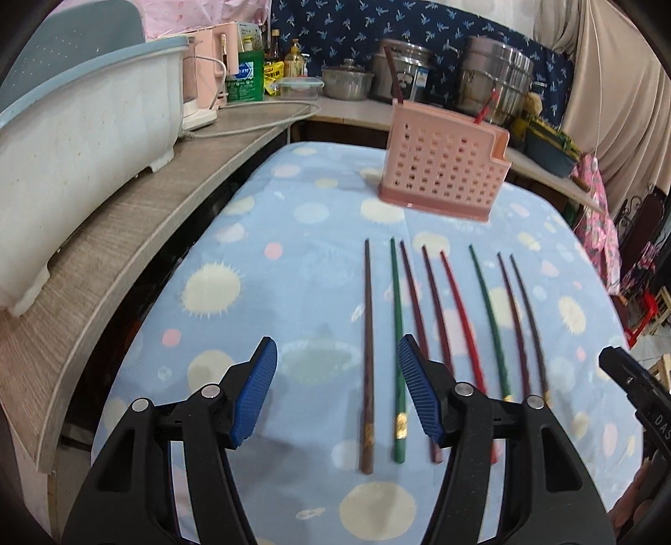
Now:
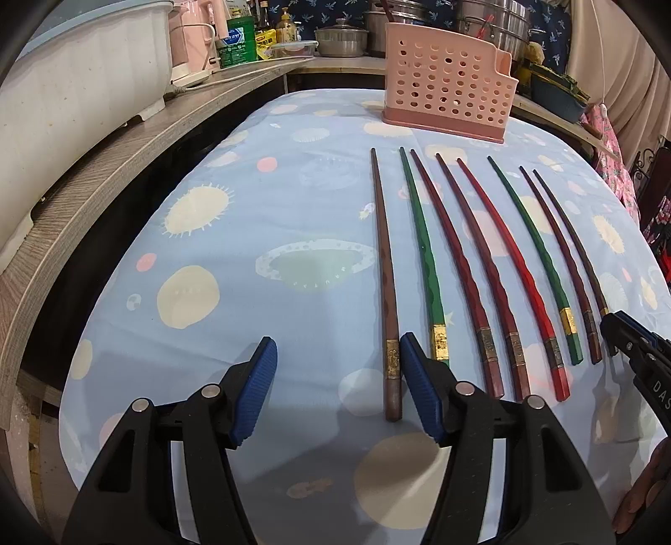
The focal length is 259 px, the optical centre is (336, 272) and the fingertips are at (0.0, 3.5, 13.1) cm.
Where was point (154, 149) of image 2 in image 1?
[172, 226]
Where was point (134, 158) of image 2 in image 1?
[154, 237]
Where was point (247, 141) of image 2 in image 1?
[253, 213]
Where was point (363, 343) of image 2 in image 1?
[348, 424]
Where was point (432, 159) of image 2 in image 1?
[418, 252]
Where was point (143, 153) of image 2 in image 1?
[162, 231]
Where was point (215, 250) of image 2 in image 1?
[232, 336]
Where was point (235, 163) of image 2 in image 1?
[244, 242]
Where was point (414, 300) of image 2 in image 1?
[386, 393]
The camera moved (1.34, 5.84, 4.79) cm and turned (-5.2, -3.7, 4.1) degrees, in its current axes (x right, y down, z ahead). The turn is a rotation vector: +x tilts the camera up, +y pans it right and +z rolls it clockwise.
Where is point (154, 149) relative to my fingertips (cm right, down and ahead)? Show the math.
Match in image 1: (172, 226)
Lens distortion: too large to triangulate
Estimated depth ~ 17.2 cm
Right of the camera ~ -16.5 cm
Down from the camera ~ -11.1 cm
From the fingertips = (right, down, depth) - fingertips = (-16.5, -11.1, 17.2) - (0.0, 3.5, 13.1) = (-16.5, -14.6, 4.1) cm
Between the fingers? no
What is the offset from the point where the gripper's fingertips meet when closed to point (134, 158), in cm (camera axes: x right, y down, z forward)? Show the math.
Match in image 1: (154, 237)
Lens distortion: too large to triangulate
Estimated depth ~ 15.1 cm
Right of the camera ~ -16.9 cm
Down from the camera ~ -9.5 cm
From the fingertips = (right, down, depth) - fingertips = (-16.9, -9.5, 15.1) - (0.0, 3.5, 13.1) = (-16.9, -13.0, 2.0) cm
Between the fingers? no
